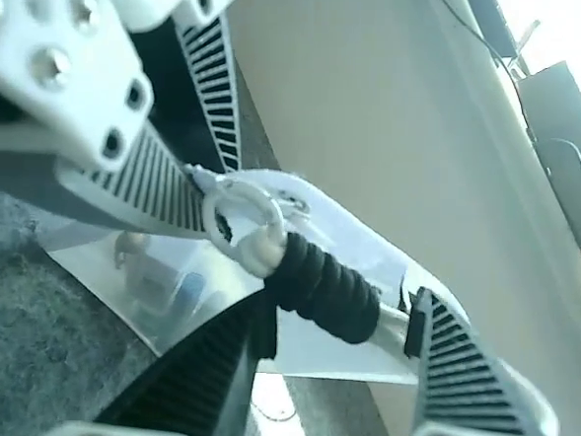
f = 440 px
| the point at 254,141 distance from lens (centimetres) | 53.4 |
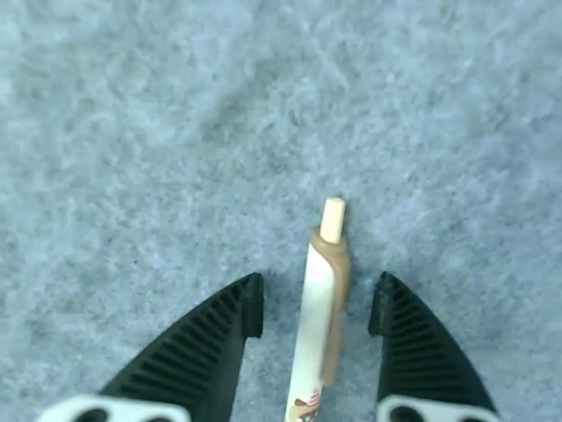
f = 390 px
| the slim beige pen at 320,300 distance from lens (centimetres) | 11.5 |
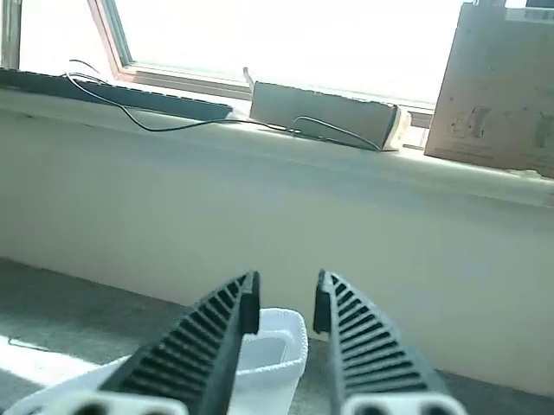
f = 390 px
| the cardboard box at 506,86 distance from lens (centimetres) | 44.7 |
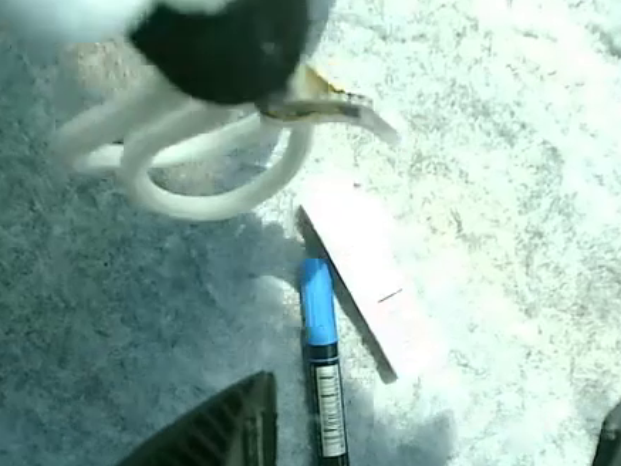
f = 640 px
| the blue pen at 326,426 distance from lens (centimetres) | 19.0 |
